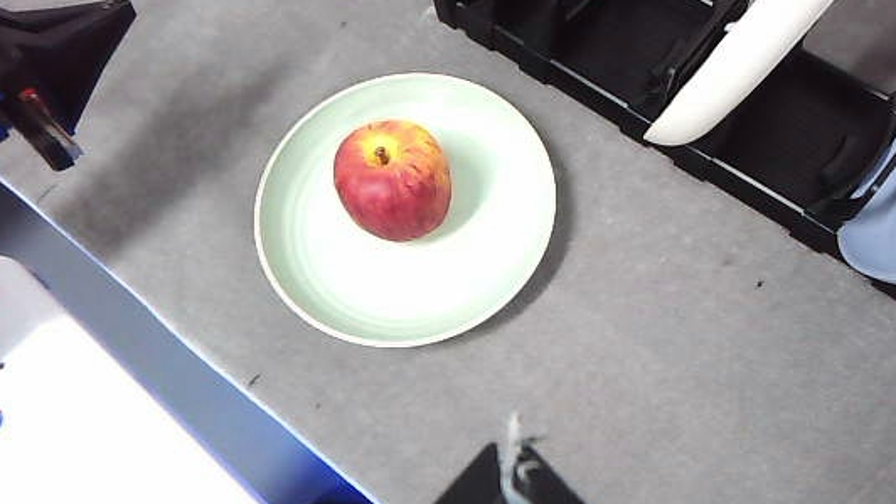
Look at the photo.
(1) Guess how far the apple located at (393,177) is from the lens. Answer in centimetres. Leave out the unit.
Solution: 45.0
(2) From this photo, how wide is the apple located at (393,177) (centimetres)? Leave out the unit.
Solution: 7.2
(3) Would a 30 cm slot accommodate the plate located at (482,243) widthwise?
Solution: Yep.
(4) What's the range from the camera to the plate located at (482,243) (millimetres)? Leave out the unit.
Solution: 498
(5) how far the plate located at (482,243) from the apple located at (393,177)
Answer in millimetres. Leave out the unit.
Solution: 78
